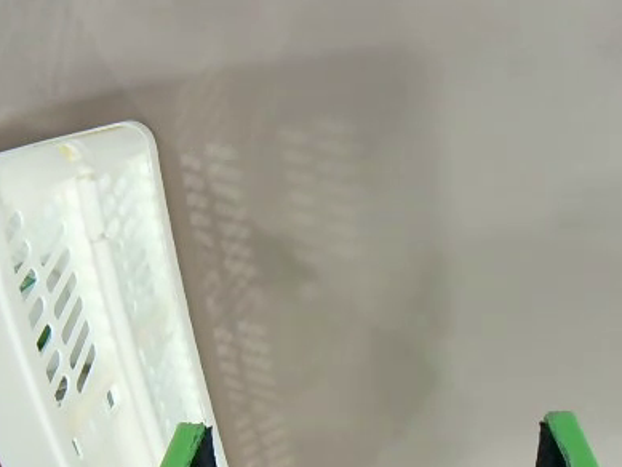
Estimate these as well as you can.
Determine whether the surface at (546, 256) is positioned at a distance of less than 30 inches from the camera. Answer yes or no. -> Yes
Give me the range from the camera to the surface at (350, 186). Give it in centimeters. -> 31.8 centimeters
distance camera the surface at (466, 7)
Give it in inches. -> 11.3 inches
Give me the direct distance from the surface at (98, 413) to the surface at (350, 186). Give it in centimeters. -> 17.6 centimeters
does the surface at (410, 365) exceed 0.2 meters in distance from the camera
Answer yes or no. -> Yes
